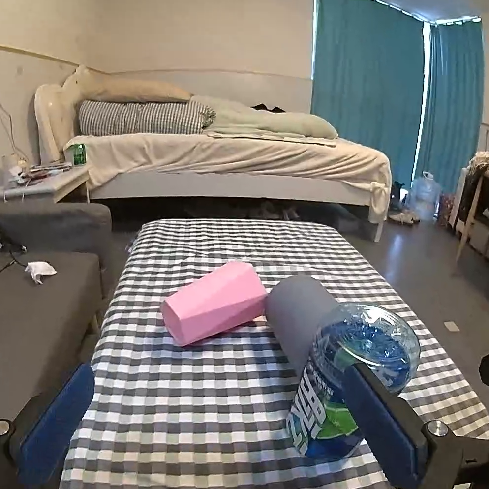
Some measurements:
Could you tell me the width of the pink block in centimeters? 5.7 centimetres
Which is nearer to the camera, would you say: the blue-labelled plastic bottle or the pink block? The blue-labelled plastic bottle
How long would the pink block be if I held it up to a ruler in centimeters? 10.5 centimetres
